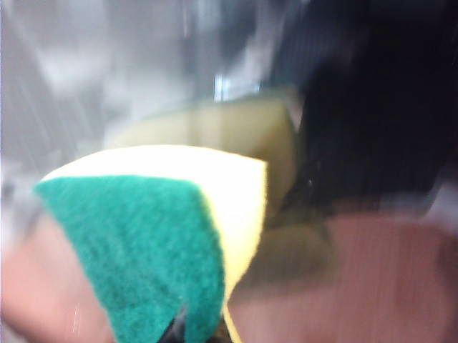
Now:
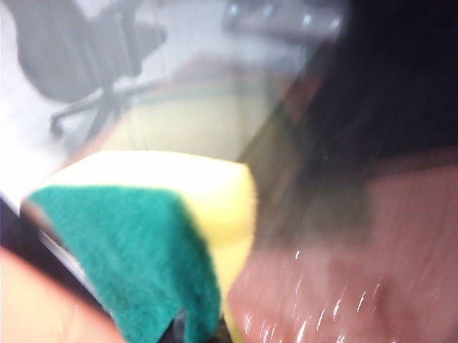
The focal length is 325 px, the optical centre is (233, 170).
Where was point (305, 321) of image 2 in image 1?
out of view
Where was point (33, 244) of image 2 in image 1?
out of view
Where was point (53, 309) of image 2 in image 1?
out of view
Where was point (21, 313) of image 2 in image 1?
out of view
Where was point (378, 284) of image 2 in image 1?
out of view
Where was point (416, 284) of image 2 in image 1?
out of view
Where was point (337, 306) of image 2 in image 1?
out of view
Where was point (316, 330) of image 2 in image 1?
out of view
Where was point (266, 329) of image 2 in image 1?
out of view
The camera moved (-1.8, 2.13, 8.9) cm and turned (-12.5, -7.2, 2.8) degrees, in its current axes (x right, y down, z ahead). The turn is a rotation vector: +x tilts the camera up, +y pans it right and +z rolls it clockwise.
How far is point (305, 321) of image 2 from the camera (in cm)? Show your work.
In image 1: out of view, so can't triangulate
Depth ≈ 33.5 cm
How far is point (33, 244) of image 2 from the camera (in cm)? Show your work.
In image 1: out of view, so can't triangulate
Depth ≈ 43.5 cm
